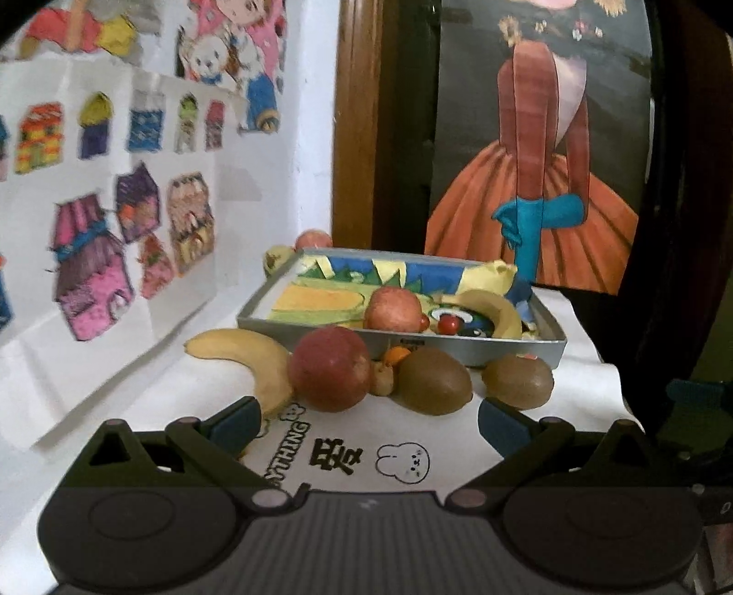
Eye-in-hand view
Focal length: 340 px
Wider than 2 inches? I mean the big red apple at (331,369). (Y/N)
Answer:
Y
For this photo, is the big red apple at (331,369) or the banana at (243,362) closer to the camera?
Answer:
the big red apple
